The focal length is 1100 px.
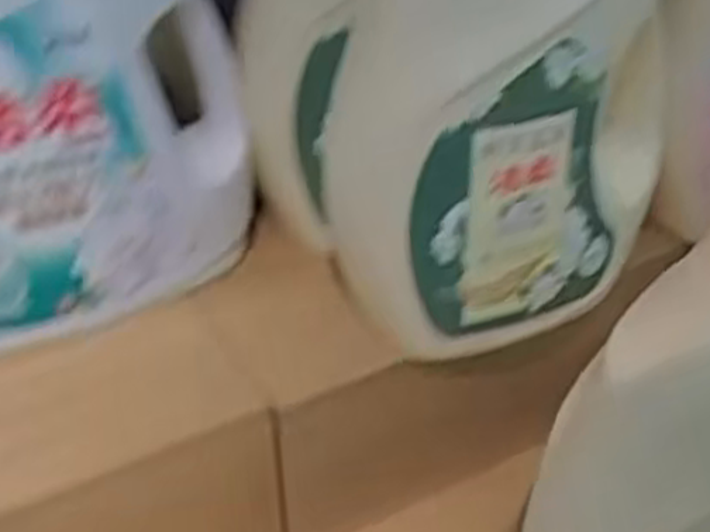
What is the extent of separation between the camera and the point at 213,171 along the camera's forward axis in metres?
0.791

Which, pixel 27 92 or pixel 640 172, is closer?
pixel 27 92

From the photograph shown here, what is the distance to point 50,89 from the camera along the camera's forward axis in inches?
24.42

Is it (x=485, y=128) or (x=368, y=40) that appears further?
(x=368, y=40)

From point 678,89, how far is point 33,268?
16.43 inches

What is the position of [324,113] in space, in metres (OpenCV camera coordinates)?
(-0.019, -0.101, 0.740)

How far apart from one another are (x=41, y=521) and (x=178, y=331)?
0.146 meters

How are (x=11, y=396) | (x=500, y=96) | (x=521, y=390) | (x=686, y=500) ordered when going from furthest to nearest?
(x=521, y=390)
(x=11, y=396)
(x=500, y=96)
(x=686, y=500)

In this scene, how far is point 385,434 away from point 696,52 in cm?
32.7

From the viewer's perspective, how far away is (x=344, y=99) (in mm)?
735

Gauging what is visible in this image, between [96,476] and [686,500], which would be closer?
[686,500]

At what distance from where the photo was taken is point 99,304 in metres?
0.721

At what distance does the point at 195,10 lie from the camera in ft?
2.127

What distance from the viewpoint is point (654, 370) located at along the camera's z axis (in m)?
0.526

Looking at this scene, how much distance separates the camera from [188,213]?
0.753 metres

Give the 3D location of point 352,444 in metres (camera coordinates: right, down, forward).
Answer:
(-0.001, 0.119, 0.735)

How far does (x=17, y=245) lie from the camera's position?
668 mm

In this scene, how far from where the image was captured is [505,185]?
2.104 feet

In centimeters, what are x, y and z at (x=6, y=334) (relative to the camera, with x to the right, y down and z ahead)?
(-21.0, 4.2, 70.1)

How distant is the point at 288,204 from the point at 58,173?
0.186 meters

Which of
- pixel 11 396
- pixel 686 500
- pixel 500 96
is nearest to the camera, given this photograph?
pixel 686 500

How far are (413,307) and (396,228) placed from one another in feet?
0.180
